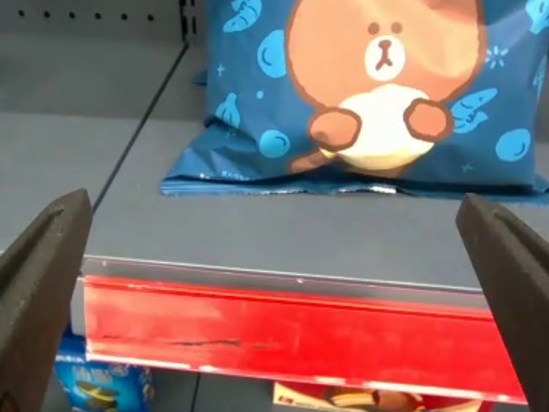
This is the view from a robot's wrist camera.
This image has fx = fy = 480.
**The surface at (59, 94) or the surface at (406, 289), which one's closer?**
the surface at (406, 289)

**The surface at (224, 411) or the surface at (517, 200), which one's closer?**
the surface at (517, 200)

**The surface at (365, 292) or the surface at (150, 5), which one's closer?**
the surface at (365, 292)

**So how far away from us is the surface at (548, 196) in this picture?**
about 256 millimeters

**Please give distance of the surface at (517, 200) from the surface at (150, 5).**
about 334 millimeters

